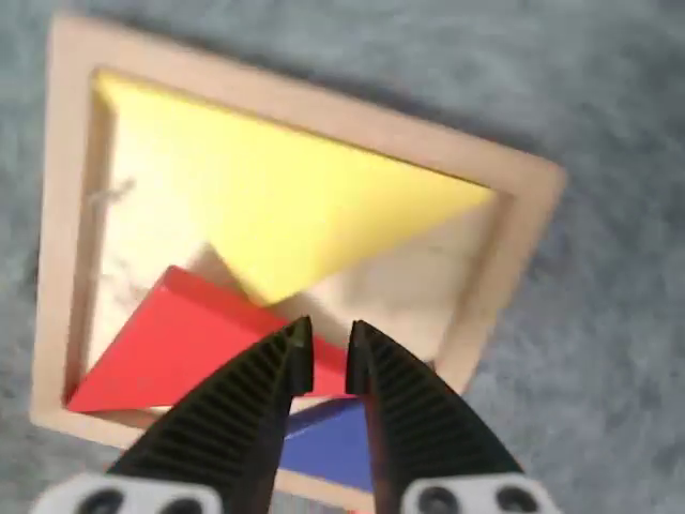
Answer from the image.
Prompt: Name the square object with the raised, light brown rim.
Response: A wooden puzzle tray

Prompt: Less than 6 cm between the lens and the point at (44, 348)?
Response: no

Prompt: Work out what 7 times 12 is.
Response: 84

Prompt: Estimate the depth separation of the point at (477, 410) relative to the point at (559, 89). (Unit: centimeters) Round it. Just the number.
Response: 4

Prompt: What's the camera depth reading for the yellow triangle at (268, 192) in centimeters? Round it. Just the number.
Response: 13

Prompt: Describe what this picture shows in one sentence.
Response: A gripper with black ridged fingers is over a square wooden tray holding yellow, red and blue puzzle pieces on a mottled grey surface.

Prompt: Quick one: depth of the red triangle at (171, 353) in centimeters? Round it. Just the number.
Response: 14

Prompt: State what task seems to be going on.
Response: The gripper seems to be arranging colored shape pieces in a wooden puzzle tray.

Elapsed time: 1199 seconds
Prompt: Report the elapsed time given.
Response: 1199 seconds

